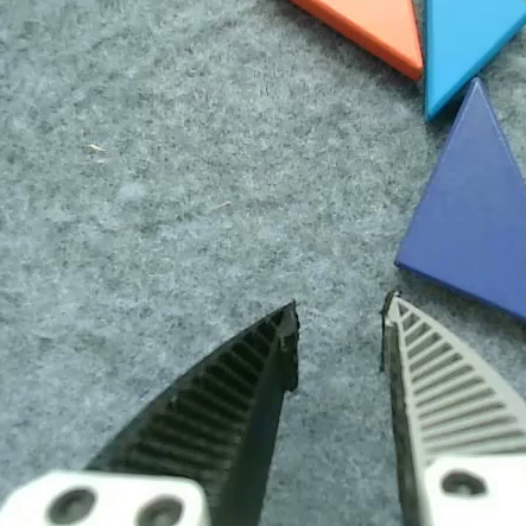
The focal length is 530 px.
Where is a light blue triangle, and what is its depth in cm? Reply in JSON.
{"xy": [475, 12], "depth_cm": 12.5}
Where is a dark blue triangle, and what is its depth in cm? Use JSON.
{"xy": [475, 238], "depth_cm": 12.2}
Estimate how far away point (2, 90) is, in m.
0.149
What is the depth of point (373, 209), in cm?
13.5
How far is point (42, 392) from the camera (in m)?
0.143
